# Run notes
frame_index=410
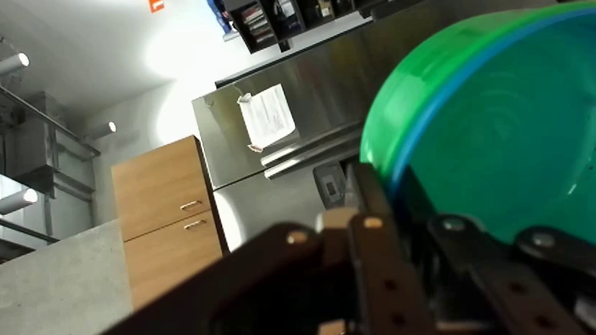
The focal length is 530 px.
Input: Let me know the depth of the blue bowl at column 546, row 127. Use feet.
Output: 0.7
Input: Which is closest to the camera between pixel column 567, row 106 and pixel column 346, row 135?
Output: pixel column 567, row 106
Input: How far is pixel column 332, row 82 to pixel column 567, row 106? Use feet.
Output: 7.1
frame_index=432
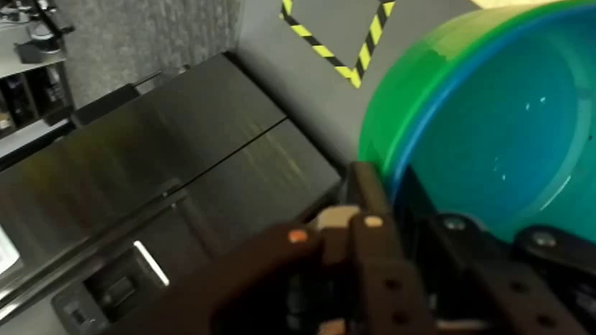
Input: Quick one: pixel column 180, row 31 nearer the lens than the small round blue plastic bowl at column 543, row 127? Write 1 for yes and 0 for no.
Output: 0
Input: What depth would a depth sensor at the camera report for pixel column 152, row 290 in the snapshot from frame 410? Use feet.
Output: 7.7
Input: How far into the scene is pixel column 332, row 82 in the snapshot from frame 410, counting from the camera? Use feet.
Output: 7.7
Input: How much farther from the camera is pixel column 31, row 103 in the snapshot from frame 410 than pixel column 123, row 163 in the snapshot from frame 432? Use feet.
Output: 9.4
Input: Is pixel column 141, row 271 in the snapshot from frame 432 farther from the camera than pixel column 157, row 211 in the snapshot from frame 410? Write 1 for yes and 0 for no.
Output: 0
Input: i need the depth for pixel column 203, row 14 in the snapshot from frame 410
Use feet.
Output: 16.9
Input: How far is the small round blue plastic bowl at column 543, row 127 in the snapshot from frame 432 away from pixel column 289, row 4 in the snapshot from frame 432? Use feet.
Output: 6.7
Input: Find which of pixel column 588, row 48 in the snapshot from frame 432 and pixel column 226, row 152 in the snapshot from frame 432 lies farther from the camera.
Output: pixel column 226, row 152 in the snapshot from frame 432
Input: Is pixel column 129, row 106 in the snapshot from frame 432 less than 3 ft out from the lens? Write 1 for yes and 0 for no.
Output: 0
